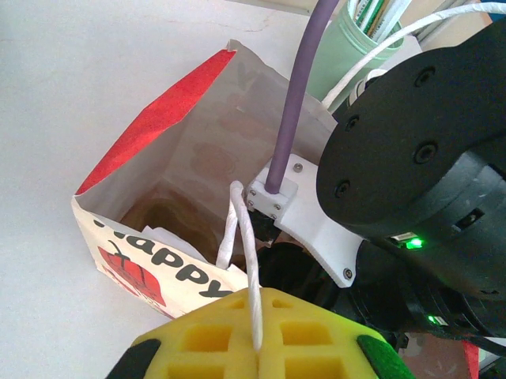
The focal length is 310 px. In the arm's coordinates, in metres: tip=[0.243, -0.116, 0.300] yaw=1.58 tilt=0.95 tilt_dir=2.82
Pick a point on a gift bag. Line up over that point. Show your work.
Gift bag: pixel (150, 208)
Going straight down, the gripper lands at: (150, 323)
Error right in the image ≈ -0.018 m
Error up in the image ≈ 0.115 m
Image right, in the arm's axes = (cos(yaw), sin(yaw)) = (cos(1.58), sin(1.58)) = (-0.009, 1.000)
Image up, in the arm's axes = (-sin(yaw), cos(yaw)) = (-1.000, -0.009)
Move = error right × image right + error up × image up = -0.018 × (-0.009, 1.000) + 0.115 × (-1.000, -0.009) = (-0.115, -0.019) m
New position = tip + move = (0.243, -0.116) + (-0.115, -0.019) = (0.128, -0.135) m
Distance to move = √((-0.115)² + (-0.019)²) = 0.117 m
Lined up before moving (within 0.02 m)? 0.117 ≥ 0.02, so no
